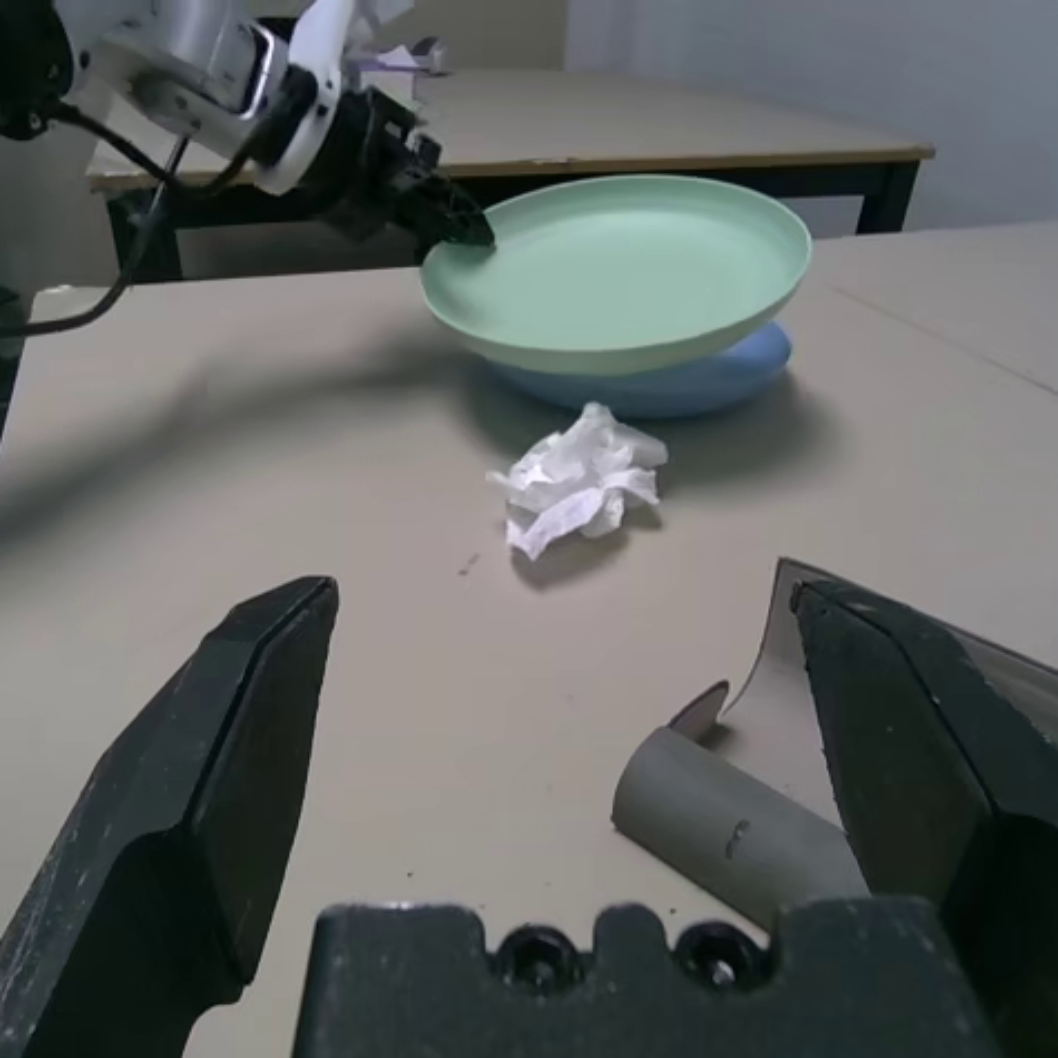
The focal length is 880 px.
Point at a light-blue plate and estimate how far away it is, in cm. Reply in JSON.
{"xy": [698, 379], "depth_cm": 44.3}
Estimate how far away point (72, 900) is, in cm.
7.0
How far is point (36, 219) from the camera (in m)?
2.164
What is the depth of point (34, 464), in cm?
39.5
